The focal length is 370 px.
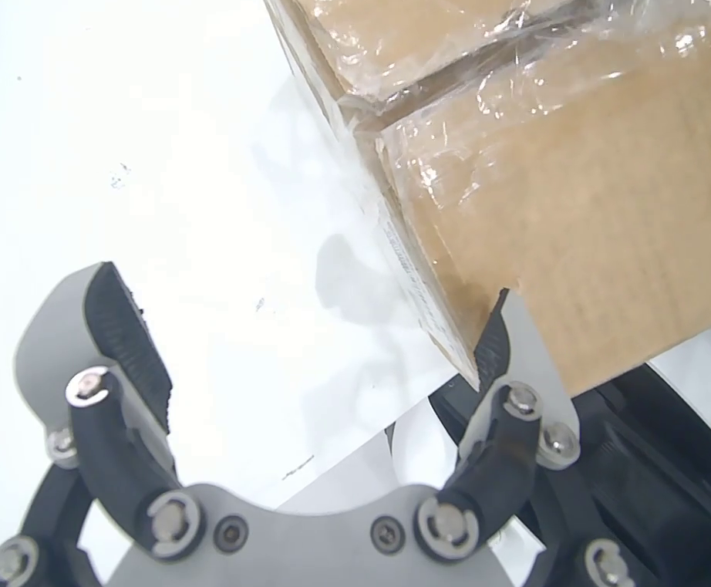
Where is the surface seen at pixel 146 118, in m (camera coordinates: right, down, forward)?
(-0.181, -0.153, 0.292)

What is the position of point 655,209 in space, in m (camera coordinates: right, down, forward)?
(0.108, -0.030, 0.138)

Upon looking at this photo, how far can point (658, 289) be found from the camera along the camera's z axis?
0.474 ft

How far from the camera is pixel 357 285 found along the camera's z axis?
31.1 centimetres

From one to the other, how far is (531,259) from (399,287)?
6.88 inches

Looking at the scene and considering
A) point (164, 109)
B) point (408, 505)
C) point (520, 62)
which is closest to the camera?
point (408, 505)

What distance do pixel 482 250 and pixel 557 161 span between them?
4.0cm

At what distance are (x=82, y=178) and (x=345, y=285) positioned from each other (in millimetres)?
257

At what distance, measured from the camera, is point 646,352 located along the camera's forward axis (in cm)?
15.1

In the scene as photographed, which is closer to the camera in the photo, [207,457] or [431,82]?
[431,82]

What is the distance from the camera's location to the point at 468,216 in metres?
0.135

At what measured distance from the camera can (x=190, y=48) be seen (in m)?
0.285

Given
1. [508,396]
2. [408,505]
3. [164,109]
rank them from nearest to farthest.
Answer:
[408,505] → [508,396] → [164,109]

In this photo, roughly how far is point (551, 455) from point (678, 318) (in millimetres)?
105

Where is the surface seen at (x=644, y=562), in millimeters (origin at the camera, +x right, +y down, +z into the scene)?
(438, 407, 574)

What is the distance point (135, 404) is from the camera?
0.081 metres

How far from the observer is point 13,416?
1.063 feet

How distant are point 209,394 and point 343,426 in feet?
0.403

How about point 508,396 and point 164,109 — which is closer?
point 508,396

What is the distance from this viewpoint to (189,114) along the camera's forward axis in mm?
292

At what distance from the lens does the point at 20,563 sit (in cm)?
5.7

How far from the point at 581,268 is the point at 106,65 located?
1.269 feet

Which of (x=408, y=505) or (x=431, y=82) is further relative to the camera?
(x=431, y=82)
